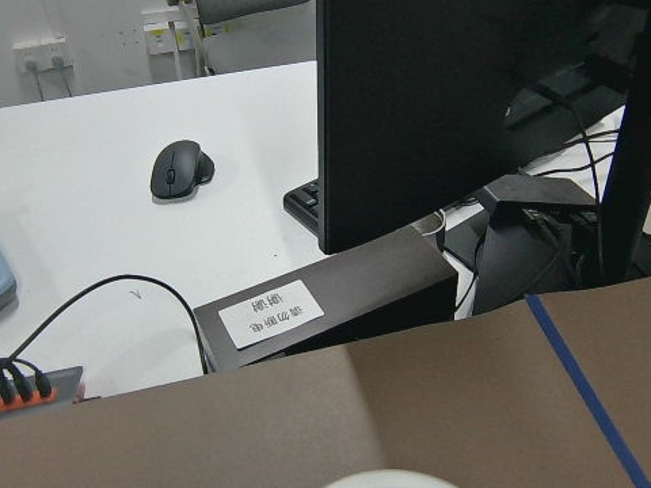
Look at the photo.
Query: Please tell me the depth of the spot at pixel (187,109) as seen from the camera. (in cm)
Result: 95 cm
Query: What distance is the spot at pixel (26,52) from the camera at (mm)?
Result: 2088 mm
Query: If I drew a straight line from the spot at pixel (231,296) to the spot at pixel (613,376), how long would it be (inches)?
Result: 12 in
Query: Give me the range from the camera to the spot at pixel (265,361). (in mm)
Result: 460 mm
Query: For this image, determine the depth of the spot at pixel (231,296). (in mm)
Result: 561 mm
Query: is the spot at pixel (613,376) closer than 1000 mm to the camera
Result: yes
